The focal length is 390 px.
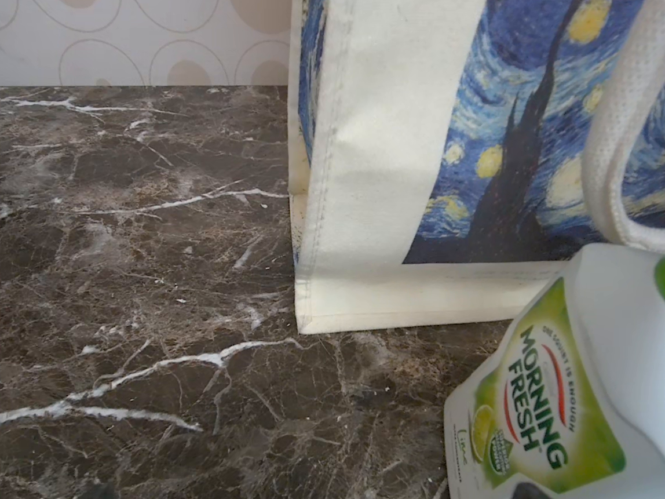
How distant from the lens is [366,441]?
239 millimetres

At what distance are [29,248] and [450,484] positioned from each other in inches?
14.00

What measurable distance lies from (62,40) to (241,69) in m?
0.216

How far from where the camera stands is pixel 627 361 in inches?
4.75

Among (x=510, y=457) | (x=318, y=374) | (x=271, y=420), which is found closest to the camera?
(x=510, y=457)

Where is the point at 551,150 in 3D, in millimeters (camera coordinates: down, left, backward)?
(-44, -106, -201)

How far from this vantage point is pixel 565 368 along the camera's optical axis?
0.146m

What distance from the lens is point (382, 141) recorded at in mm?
181

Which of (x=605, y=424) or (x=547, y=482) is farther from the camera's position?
(x=547, y=482)

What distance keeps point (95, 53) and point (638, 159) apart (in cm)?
56.9

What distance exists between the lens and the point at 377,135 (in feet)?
0.587

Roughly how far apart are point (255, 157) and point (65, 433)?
0.290 meters

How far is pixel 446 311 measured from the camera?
11.74 inches

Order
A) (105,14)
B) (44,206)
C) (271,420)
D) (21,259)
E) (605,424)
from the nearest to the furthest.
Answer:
(605,424) → (271,420) → (21,259) → (44,206) → (105,14)

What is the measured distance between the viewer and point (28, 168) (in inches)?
14.65

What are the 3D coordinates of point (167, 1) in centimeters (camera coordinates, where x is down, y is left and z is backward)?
(-27.5, 19.9, -48.0)

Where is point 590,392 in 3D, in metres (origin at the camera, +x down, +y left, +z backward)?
(0.045, -0.086, -0.132)

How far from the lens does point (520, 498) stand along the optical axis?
0.088m

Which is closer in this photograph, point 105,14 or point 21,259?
point 21,259

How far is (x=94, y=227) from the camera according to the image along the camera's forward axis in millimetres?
332

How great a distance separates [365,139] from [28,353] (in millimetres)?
261

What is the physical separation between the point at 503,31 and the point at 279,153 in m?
0.292
